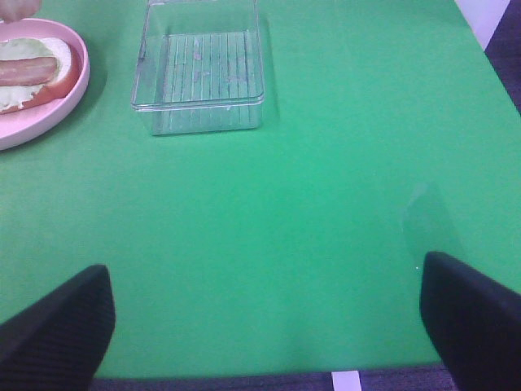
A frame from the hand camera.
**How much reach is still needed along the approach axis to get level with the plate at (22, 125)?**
33.4 centimeters

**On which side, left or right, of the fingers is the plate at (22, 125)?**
left

